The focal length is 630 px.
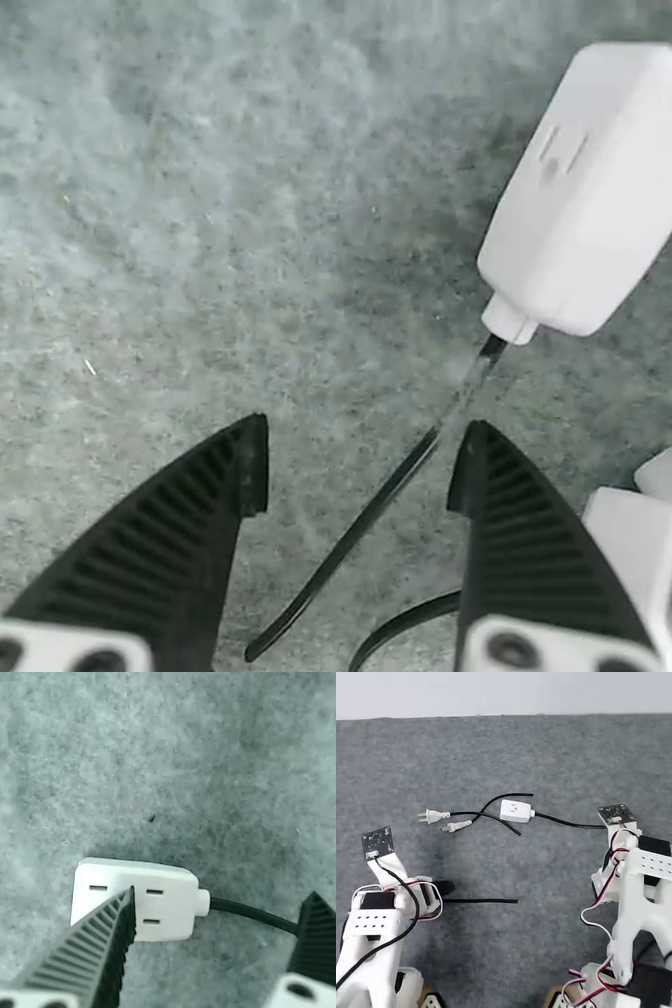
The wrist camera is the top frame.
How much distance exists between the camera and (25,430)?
0.536ft

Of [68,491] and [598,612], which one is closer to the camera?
[598,612]

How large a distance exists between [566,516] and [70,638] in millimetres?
72

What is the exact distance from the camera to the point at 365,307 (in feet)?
0.486

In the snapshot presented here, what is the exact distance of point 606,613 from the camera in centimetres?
8.2

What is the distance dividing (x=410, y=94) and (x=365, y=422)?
7.9cm

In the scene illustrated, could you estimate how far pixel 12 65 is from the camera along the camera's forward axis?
126mm

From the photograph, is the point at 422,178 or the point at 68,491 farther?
the point at 68,491

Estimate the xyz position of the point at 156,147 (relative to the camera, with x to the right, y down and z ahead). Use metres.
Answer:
(-0.038, -0.040, 0.133)

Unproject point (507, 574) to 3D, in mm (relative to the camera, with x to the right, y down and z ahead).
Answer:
(24, 33, 88)

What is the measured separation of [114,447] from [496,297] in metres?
0.104

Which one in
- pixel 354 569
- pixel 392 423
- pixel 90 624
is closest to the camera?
pixel 90 624

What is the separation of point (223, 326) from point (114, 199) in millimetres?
37

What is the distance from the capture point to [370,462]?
16.7 centimetres

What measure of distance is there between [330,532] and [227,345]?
6.3 cm

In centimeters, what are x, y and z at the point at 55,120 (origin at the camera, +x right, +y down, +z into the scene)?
(-5.8, -4.5, 13.0)

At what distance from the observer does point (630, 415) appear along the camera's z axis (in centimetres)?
16.0

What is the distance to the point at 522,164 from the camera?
12.8cm

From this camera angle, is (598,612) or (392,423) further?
(392,423)

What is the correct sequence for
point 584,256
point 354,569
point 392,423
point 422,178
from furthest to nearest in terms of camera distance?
point 354,569, point 392,423, point 422,178, point 584,256

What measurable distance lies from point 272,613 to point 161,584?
4.55 inches

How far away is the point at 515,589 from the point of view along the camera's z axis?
8.5cm

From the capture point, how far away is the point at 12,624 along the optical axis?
0.073 m
